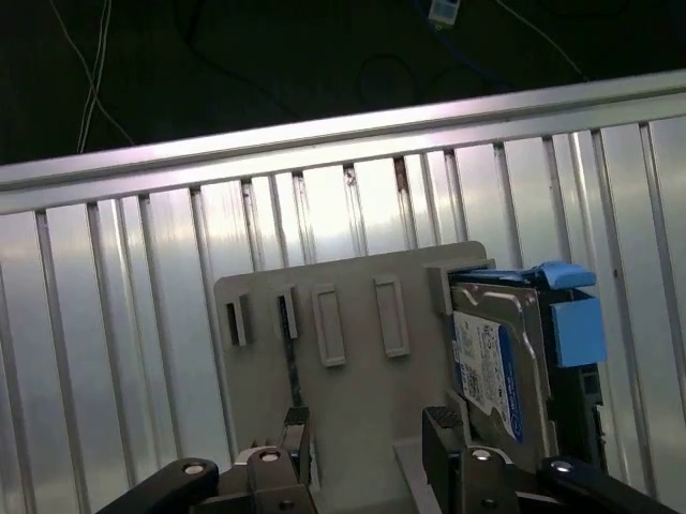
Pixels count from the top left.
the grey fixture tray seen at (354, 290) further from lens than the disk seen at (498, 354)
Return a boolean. true
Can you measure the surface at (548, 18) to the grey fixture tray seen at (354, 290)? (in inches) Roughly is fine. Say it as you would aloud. forty-nine inches
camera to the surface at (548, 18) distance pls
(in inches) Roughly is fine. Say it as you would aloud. forty-six inches
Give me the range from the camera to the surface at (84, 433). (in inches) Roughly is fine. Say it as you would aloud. thirteen inches
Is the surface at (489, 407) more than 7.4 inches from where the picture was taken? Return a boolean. true
